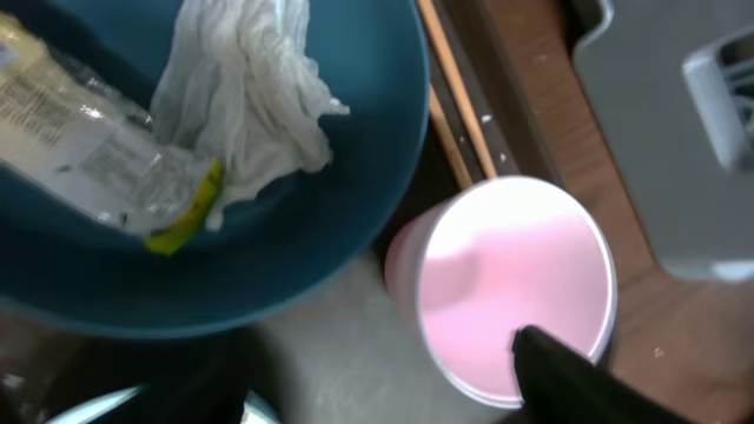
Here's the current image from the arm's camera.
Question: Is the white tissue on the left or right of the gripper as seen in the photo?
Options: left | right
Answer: left

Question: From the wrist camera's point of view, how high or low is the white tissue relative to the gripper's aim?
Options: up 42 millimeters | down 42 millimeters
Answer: up 42 millimeters

